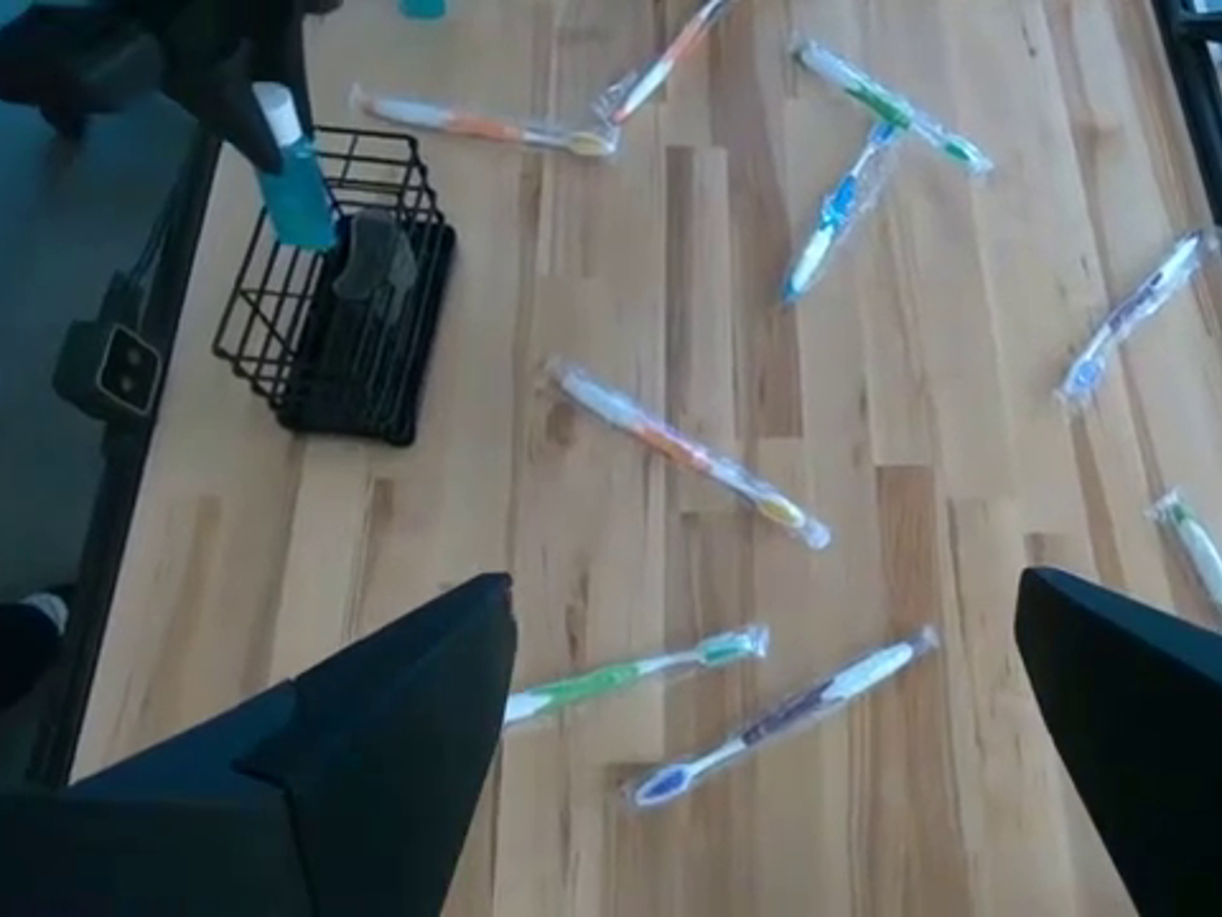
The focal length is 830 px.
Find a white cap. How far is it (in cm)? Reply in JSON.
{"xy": [271, 92], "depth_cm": 38.5}
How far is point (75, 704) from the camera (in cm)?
44.7
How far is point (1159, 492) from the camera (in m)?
0.527
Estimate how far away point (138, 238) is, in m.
1.507
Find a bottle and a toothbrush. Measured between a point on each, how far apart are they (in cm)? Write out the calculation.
Bottle: at (294, 187), depth ≈ 41.6 cm
Toothbrush: at (668, 785), depth ≈ 44.4 cm
Gap in the image plane ≈ 36.8 cm
Depth gap = 44.4 - 41.6 = 2.8 cm
Straight-line distance = √(gap in the image plane² + depth gap²) = √(36.8² + 2.8²) = 36.9 cm
